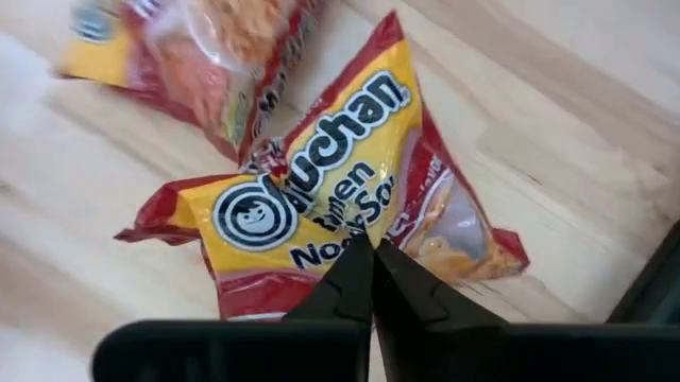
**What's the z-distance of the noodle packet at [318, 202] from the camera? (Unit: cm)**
10.5 cm.

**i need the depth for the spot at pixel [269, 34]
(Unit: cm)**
14.4 cm.

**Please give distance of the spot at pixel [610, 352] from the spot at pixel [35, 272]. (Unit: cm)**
25.5 cm.

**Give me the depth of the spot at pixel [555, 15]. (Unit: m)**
0.184 m.

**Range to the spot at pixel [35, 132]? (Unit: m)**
0.189 m.

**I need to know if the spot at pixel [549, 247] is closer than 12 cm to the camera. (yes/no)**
No.

